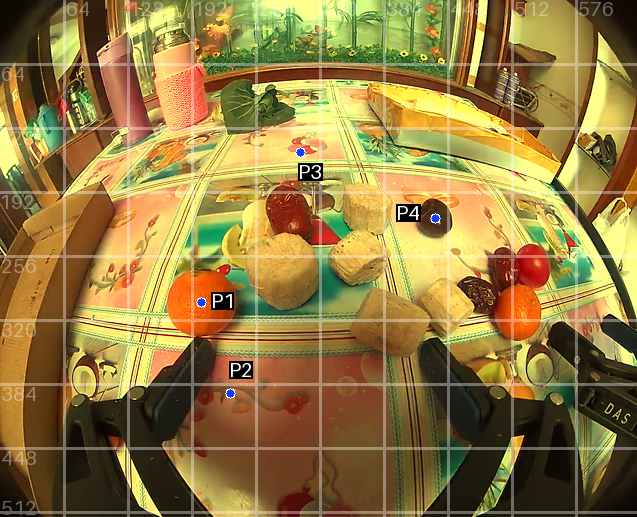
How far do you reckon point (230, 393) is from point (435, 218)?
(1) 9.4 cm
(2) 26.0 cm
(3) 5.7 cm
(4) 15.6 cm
(4) 15.6 cm
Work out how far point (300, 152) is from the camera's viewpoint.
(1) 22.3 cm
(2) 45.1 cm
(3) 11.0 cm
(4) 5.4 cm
(1) 22.3 cm
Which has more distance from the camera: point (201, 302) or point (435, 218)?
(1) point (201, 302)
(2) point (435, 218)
(2) point (435, 218)
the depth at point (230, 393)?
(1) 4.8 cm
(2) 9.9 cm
(2) 9.9 cm
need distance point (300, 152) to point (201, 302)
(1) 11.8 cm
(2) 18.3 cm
(2) 18.3 cm
